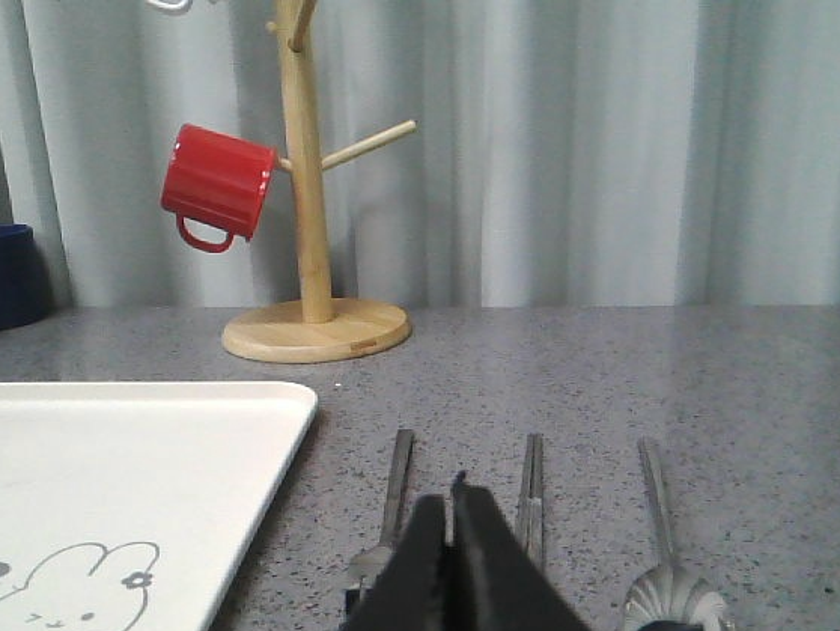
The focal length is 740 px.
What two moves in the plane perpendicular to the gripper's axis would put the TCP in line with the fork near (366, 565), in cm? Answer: 3.3 left and 11.2 down
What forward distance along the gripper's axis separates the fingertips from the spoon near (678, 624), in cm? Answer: 10.9
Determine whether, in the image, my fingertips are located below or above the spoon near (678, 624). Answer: above
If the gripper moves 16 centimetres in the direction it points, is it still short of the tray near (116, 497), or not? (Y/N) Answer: Y
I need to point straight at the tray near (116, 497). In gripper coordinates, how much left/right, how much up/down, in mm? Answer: 160 left and 123 down
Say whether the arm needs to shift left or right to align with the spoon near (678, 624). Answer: right
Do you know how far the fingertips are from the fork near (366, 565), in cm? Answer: 18.6
